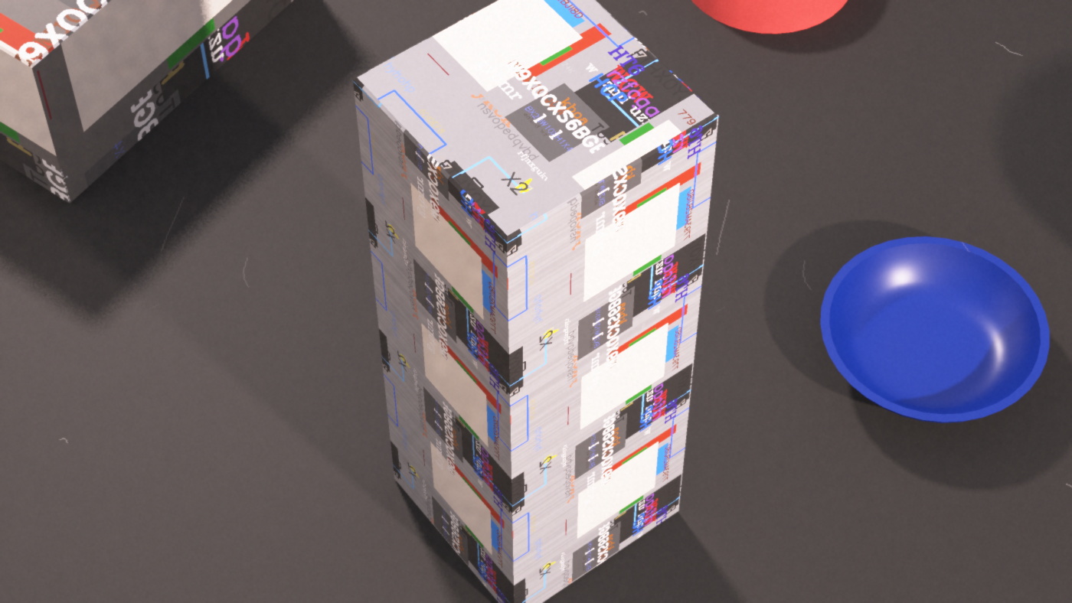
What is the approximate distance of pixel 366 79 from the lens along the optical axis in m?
0.550

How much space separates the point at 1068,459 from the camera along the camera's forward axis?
713 mm

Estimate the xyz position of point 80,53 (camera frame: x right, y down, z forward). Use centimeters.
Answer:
(-15.6, -8.5, 73.8)

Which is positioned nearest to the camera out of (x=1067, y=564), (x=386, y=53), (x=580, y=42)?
(x=580, y=42)

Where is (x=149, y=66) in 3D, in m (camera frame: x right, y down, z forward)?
(-0.139, -0.085, 0.776)

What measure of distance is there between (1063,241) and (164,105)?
0.330 m

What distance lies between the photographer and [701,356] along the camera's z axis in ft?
2.421

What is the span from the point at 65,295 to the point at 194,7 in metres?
0.116

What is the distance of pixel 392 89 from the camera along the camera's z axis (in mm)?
548

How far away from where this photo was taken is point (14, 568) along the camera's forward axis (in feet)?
2.262

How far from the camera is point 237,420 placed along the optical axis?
0.723 meters

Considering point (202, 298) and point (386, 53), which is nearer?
point (202, 298)

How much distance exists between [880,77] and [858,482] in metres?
0.180

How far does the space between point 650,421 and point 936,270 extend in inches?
6.14

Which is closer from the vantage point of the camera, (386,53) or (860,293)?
(860,293)

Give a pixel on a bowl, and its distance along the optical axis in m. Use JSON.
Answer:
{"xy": [935, 329], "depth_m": 0.739}

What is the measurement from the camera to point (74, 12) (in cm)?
73.3

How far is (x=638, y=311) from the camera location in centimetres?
58.8
